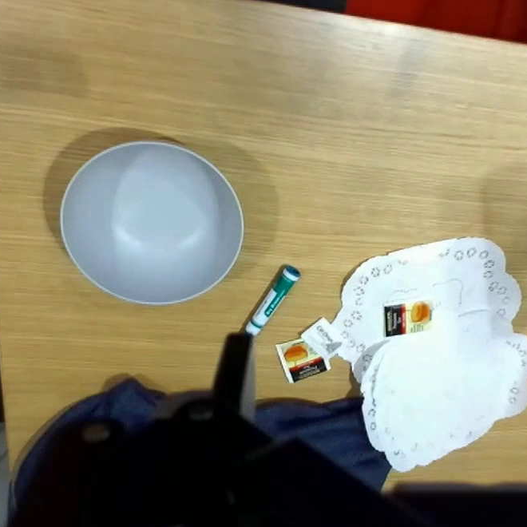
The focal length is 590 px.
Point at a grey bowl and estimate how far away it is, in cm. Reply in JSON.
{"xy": [152, 212], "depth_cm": 61.6}
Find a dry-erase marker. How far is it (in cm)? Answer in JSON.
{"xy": [286, 280], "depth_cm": 66.9}
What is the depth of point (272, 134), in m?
0.593
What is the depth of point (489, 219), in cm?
68.1
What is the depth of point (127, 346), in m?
0.699
